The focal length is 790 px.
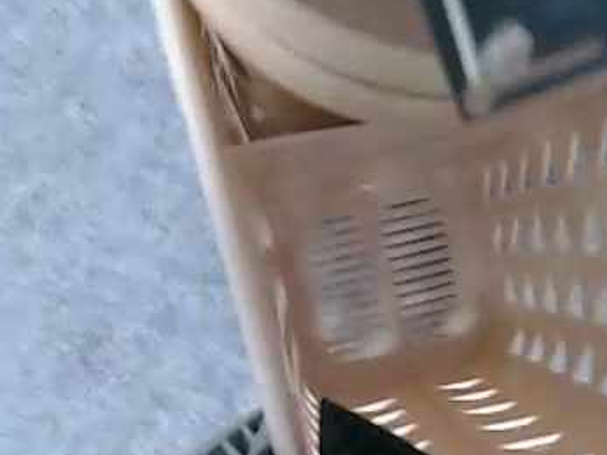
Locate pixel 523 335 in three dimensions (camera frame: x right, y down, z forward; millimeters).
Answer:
(64, 31, 226)

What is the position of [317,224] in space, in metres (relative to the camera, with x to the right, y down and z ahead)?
(0.004, -0.001, 0.253)

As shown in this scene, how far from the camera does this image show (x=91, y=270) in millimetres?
302

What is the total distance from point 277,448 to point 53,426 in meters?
0.227

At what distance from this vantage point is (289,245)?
0.254m

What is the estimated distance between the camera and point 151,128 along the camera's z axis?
0.285 metres

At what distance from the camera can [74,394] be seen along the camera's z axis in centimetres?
31.0

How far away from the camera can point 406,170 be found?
245mm

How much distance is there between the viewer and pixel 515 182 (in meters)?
0.226

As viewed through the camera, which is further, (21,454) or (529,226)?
(21,454)

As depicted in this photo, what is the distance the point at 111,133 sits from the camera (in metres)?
0.290

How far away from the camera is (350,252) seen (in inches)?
9.83

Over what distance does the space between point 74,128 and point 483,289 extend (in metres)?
0.156

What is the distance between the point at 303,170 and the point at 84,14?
0.315 ft

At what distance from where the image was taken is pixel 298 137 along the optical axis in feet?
0.837

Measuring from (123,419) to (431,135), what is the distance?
6.31 inches

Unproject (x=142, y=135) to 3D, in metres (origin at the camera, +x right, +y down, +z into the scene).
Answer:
(-0.056, -0.032, 0.286)

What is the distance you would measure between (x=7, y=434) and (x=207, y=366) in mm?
93

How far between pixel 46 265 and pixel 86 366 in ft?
0.135
